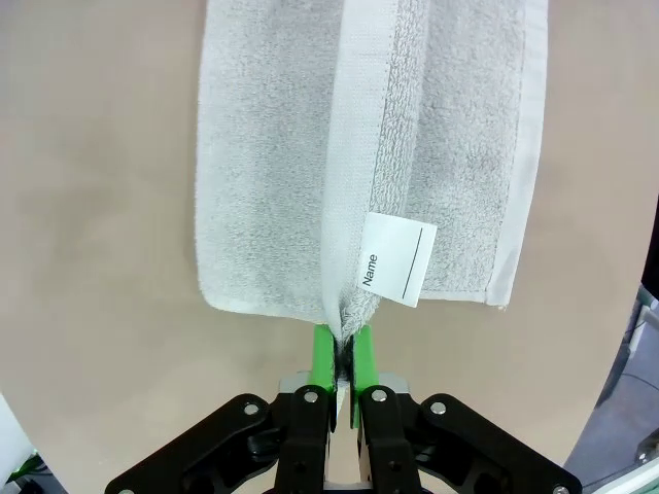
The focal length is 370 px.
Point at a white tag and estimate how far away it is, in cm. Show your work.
Position in the image: (396, 244)
Edges: (361, 251), (426, 266)
Span in pixels = sqrt((426 - 361)**2 + (266 - 251)**2) = 67 px
Real span ~ 2.6 cm
Distance = focal length * real span / span in pixels = 370 * 2.6 / 67 = 14.4 cm
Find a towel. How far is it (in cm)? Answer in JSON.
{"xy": [434, 108], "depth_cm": 18.4}
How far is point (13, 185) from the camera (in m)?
0.186
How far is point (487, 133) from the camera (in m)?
0.189
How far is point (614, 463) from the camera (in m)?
1.794
